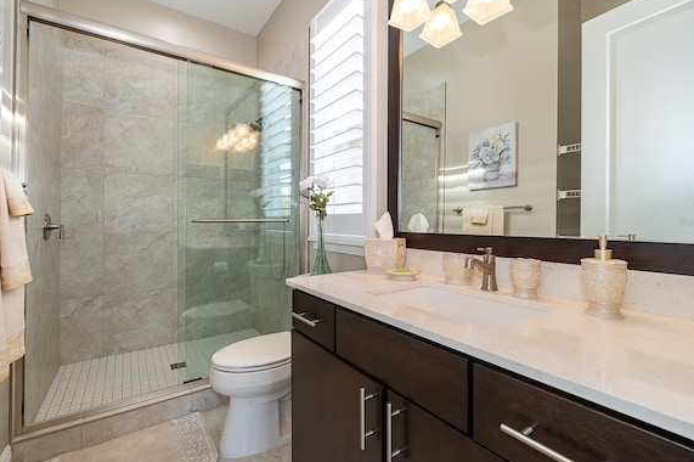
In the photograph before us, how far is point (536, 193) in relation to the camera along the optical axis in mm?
1080

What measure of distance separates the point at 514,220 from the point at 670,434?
2.57 ft

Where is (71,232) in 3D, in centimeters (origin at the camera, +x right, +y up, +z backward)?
(-198, -1, -219)

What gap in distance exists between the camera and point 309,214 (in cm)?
212

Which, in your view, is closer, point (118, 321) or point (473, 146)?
point (473, 146)

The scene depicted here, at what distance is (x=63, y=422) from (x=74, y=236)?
1291 millimetres

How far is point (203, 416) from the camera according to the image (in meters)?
1.78

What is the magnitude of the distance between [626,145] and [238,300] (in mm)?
2127

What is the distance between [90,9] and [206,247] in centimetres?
188

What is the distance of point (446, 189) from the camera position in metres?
1.34

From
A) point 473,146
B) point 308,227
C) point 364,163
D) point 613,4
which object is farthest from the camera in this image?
point 308,227

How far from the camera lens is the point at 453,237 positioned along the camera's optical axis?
1281 mm

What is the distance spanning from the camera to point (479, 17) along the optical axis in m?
1.20

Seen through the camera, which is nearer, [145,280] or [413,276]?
[413,276]

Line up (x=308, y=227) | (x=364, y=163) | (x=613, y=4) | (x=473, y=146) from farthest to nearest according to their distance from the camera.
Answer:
(x=308, y=227) → (x=364, y=163) → (x=473, y=146) → (x=613, y=4)

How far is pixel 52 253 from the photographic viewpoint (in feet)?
6.47

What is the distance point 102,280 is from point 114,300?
0.18 meters

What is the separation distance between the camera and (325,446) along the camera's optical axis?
3.38 ft

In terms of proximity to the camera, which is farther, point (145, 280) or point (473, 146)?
point (145, 280)

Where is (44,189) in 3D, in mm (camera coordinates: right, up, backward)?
(-1743, 243, -1747)

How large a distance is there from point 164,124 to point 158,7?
873 mm

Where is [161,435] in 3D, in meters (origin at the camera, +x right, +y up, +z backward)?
(-0.95, -1.04, -1.61)

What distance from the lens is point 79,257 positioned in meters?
2.23
